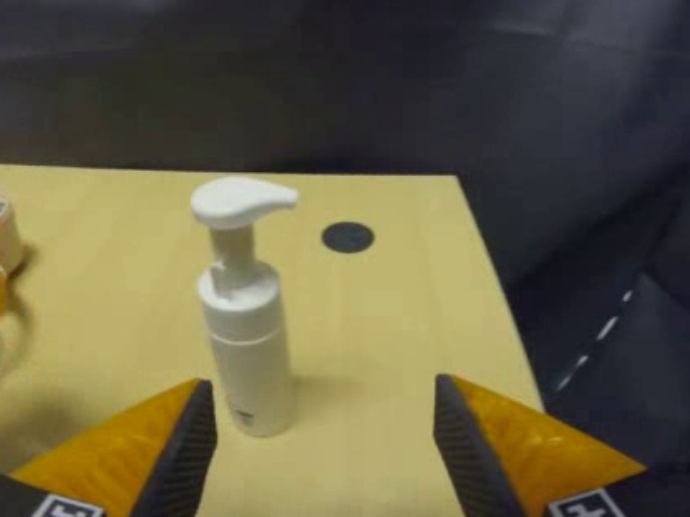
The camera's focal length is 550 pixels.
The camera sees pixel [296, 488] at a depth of 33 cm.
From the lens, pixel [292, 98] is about 68 cm away.
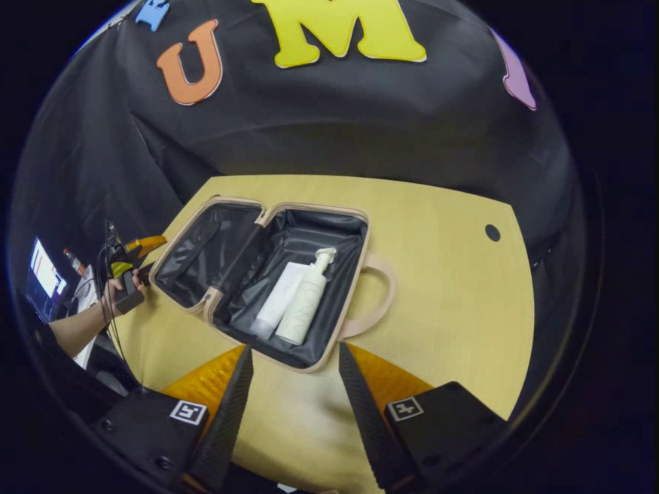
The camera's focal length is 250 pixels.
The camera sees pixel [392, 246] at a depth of 47 cm.
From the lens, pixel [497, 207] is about 51 cm away.
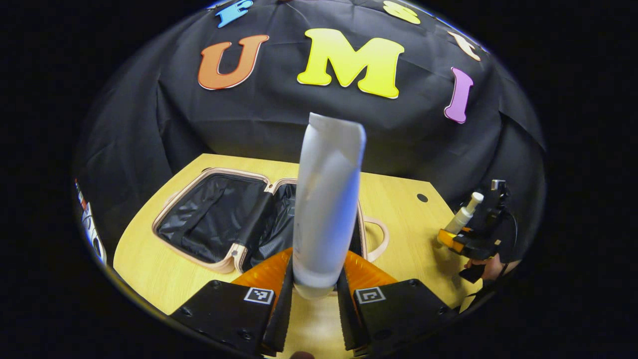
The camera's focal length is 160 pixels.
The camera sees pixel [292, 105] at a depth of 46 cm.
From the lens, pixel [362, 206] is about 46 cm away.
